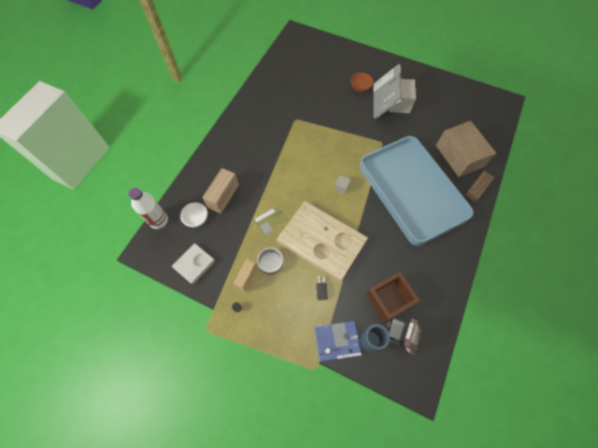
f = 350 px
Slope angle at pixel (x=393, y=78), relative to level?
54°

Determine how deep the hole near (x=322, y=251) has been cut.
21 millimeters

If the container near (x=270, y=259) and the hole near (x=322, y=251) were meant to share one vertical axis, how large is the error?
138 millimeters

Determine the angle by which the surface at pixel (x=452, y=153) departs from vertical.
0°

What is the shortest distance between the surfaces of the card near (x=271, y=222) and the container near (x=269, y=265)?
52 millimeters

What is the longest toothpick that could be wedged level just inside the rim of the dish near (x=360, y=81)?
72 millimeters

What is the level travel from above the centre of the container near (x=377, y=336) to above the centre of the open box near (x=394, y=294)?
115 millimeters

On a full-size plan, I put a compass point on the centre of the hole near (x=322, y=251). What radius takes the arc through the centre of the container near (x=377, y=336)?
250 millimeters

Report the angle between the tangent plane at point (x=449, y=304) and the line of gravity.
90°

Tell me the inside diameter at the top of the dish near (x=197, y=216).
66 millimeters

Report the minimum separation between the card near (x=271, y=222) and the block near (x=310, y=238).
11 millimeters

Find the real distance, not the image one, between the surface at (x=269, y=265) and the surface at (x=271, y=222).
125 millimeters

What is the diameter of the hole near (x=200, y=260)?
36 millimeters

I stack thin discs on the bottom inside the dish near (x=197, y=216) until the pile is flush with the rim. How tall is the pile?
16 millimeters

